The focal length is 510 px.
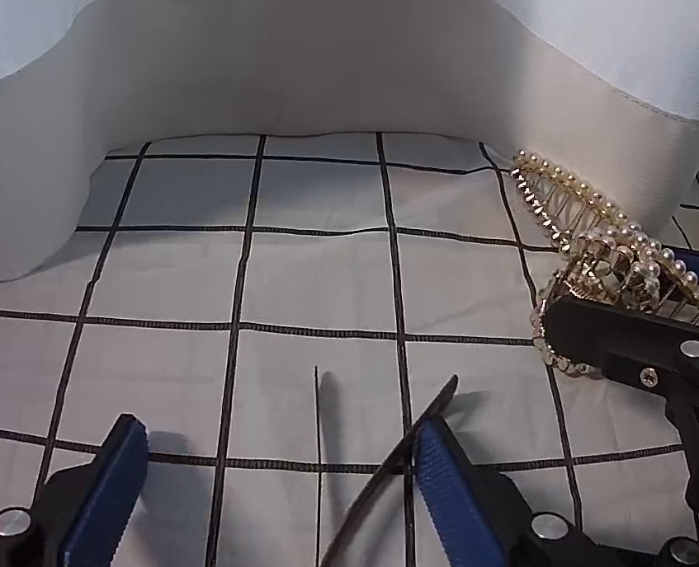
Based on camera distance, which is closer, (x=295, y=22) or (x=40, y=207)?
(x=40, y=207)

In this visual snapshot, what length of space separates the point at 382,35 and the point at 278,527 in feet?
0.544

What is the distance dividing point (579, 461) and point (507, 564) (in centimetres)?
6.9

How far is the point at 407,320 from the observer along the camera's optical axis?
0.146 meters

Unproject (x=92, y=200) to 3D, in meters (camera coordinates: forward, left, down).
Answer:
(0.163, 0.091, -0.031)

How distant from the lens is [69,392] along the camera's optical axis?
4.70 inches

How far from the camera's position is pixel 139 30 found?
0.156 metres

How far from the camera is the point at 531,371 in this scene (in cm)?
14.0

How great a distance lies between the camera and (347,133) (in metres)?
0.197

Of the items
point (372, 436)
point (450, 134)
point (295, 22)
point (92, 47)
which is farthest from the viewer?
point (450, 134)

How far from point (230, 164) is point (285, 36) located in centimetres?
5.3

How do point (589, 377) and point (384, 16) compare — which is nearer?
point (589, 377)

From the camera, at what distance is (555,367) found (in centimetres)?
14.1

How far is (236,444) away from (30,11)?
13.2cm

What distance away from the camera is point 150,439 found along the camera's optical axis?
11.6 cm

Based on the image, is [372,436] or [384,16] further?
[384,16]

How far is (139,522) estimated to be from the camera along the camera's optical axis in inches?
4.04

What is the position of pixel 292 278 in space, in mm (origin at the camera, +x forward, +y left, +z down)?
(150, 17, -2)

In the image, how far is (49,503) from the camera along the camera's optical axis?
7.1 cm

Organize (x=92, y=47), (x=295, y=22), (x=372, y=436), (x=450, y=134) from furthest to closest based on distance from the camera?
(x=450, y=134), (x=295, y=22), (x=92, y=47), (x=372, y=436)

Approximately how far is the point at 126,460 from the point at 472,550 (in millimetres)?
71

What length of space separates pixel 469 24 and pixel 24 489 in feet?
0.663

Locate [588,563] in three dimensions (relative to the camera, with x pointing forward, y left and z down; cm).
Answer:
(6.5, -3.9, 4.3)
